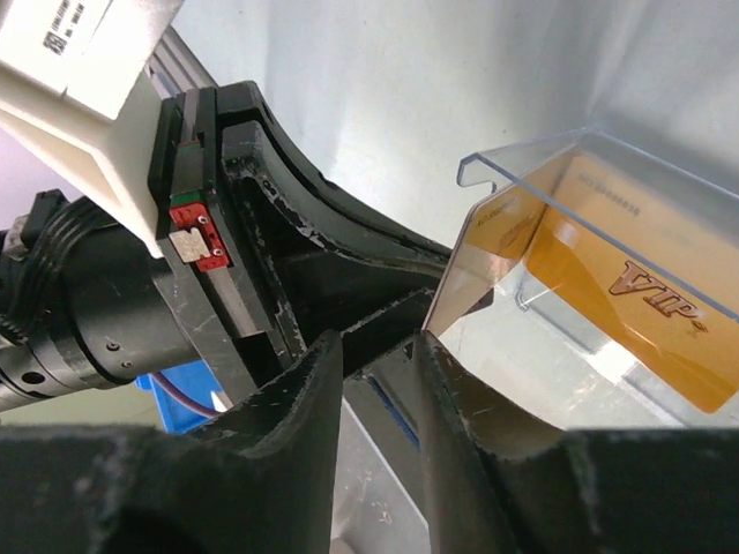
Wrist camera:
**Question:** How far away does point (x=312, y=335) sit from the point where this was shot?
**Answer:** Around 6.6 in.

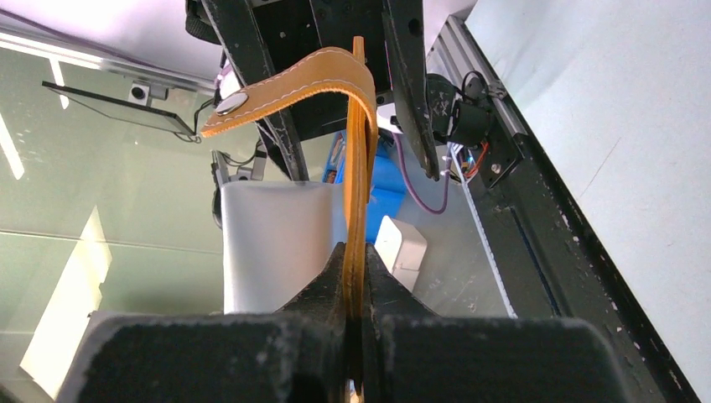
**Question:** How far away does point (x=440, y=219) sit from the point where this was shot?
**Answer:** Around 25.3 in.

